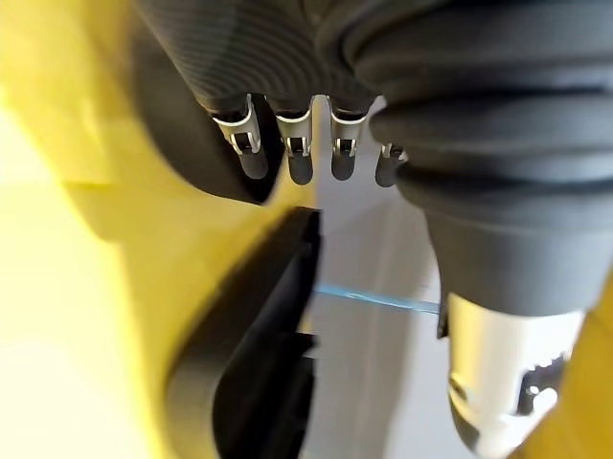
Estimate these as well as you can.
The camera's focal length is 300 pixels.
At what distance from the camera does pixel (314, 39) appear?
2.5 in

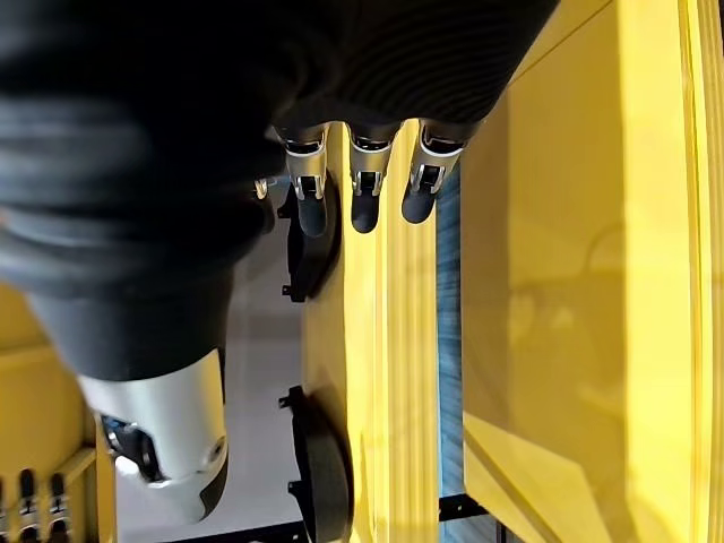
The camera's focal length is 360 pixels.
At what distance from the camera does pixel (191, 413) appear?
2.9 in

